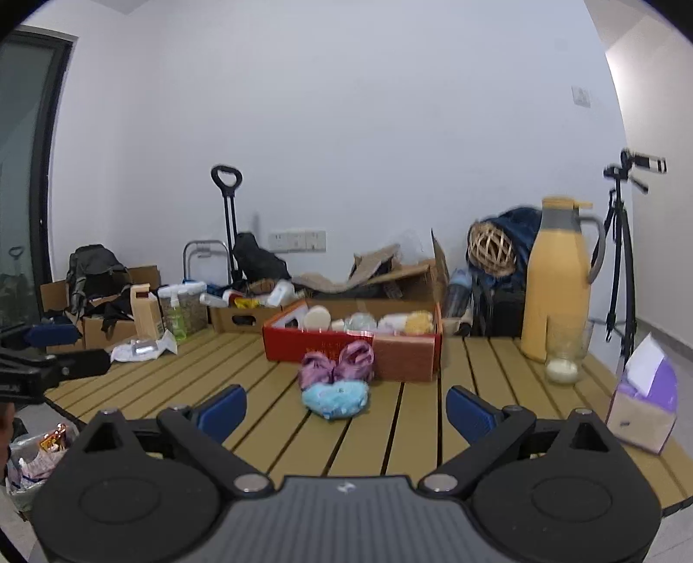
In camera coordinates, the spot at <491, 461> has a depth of 0.061 metres.
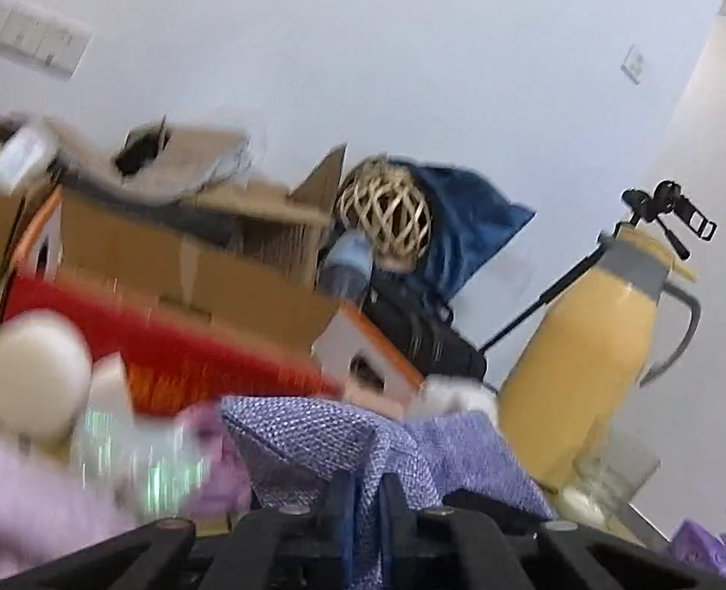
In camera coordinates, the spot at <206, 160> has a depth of 0.723 metres.
